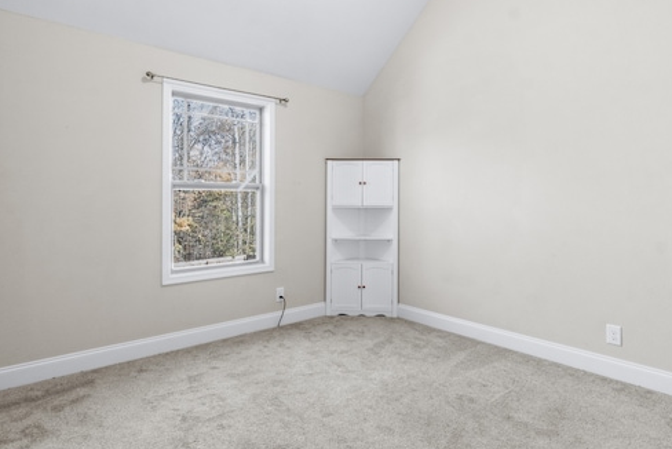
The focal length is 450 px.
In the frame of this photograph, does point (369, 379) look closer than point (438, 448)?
No

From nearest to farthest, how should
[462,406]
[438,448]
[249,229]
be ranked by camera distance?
[438,448] → [462,406] → [249,229]

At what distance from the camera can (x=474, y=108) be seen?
12.8 feet

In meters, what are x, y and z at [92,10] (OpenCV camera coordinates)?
(-1.63, -1.43, 2.99)

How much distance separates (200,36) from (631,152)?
3.21 m

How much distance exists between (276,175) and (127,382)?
2087 mm

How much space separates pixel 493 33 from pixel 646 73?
1253 millimetres

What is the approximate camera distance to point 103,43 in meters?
3.14

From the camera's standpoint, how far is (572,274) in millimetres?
3315

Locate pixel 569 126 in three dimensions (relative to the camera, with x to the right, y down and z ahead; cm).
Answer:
(170, -72, 327)

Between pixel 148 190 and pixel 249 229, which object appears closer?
pixel 148 190

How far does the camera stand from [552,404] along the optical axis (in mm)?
2701

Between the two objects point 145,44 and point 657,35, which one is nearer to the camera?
point 657,35

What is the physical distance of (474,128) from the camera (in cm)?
390

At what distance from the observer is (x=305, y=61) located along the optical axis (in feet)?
13.8

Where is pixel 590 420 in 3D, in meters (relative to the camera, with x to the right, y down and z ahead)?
(1.38, 1.07, 2.50)

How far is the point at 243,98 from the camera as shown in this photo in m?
3.97

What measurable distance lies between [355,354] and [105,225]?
207cm

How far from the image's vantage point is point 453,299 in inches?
162

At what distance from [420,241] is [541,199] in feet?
4.13

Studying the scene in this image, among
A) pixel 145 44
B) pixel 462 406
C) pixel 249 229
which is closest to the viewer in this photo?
pixel 462 406

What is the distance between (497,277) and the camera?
377 centimetres

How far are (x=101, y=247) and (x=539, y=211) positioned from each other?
3.24 metres
